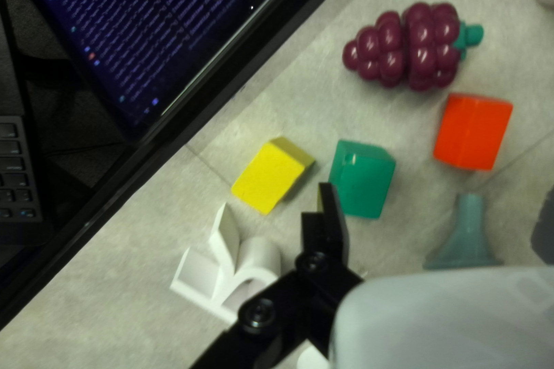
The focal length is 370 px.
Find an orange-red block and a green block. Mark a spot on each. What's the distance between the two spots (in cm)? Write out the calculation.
Orange-red block: at (476, 115), depth ≈ 21.3 cm
Green block: at (364, 164), depth ≈ 22.4 cm
Gap across the image ≈ 6.9 cm
Depth gap = 22.4 - 21.3 = 1.1 cm
Total distance = sqrt(gap across the image^2 + depth gap^2) = sqrt(6.9^2 + 1.1^2) = 7.0 cm
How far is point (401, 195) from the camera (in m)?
0.269
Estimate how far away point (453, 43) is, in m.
0.187
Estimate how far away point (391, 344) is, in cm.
6.8
